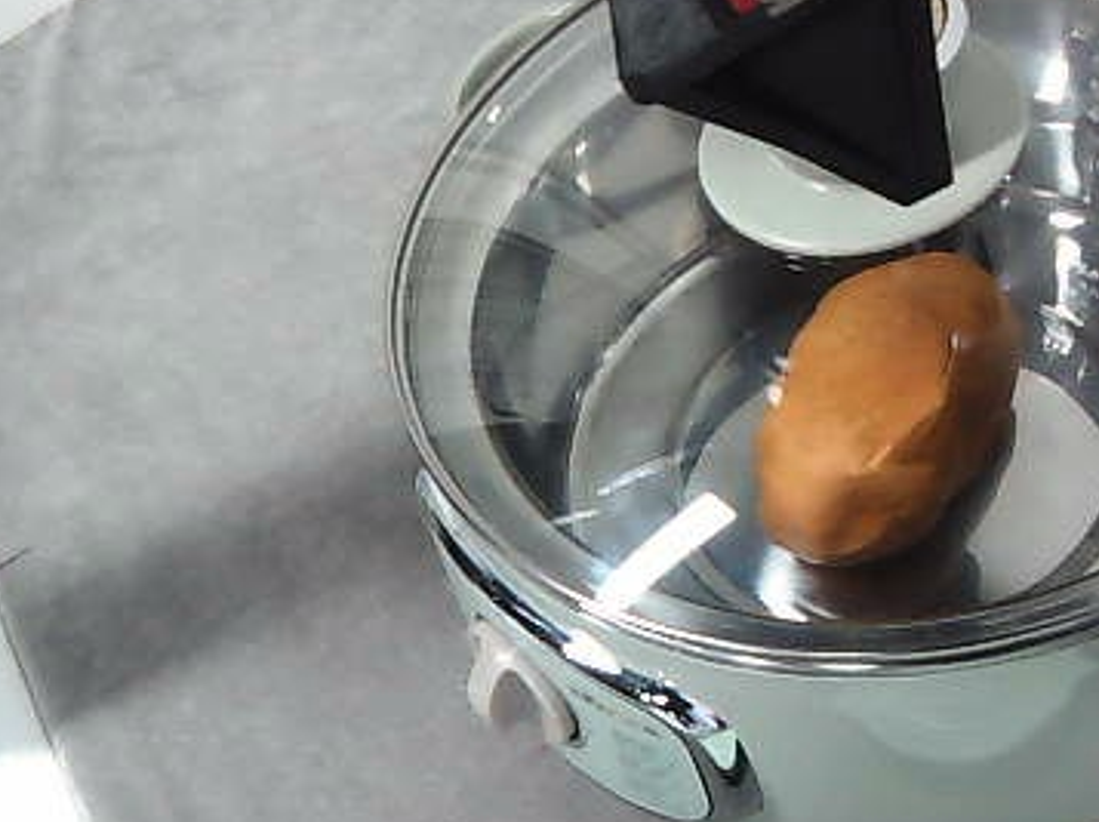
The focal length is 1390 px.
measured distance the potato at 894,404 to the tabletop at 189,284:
35.5 cm
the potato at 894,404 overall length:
9.0 cm
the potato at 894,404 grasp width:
6.4 cm
